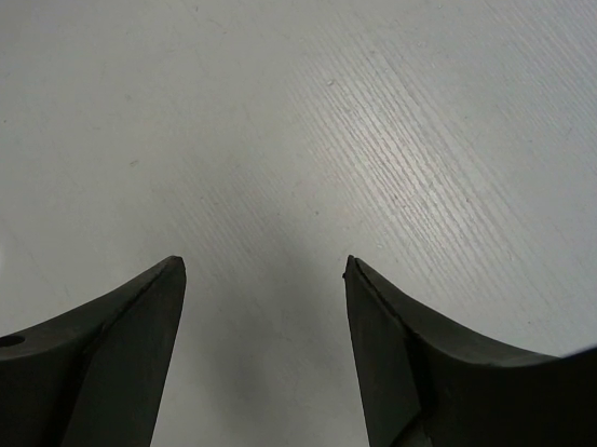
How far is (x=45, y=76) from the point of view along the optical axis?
313mm

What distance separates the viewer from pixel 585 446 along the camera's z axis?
0.039 meters

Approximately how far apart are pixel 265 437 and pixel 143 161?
21.7 cm

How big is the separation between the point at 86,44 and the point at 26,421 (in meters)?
0.321

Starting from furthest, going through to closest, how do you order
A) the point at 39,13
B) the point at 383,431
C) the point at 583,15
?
the point at 39,13, the point at 583,15, the point at 383,431

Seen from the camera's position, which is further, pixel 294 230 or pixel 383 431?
pixel 294 230

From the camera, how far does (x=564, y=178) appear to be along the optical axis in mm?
274

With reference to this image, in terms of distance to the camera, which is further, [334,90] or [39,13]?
[39,13]

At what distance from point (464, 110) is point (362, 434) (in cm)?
22.8

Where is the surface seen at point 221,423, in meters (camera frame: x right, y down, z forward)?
(-0.055, 0.144, 0.301)

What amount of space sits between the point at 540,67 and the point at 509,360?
0.272 meters

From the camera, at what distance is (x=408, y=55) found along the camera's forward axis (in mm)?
284

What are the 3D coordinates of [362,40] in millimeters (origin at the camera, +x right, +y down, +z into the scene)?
(43, -124, 287)

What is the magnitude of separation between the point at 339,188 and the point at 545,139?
135 mm

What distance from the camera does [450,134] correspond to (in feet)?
0.923

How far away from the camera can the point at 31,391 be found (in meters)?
0.058

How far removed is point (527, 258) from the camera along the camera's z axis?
0.910ft

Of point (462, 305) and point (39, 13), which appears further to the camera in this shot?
point (39, 13)

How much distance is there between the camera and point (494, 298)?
0.280 metres

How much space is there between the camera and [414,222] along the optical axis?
0.934 feet

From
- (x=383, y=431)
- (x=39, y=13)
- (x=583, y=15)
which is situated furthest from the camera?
(x=39, y=13)

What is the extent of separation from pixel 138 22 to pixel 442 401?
1.076 ft

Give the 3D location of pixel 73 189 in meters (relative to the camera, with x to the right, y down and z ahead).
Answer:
(-0.170, -0.026, 0.311)
